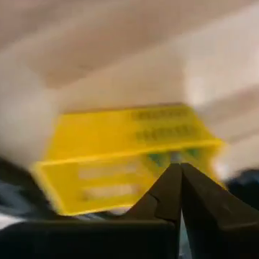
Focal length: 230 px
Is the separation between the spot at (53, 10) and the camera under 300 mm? Yes.
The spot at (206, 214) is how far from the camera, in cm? Around 6.3 cm.
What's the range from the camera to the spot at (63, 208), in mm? Close to 208 mm.
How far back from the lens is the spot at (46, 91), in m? Roughly 0.197 m.
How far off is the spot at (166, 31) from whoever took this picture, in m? 0.167 m.
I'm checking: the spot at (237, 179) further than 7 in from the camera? Yes.
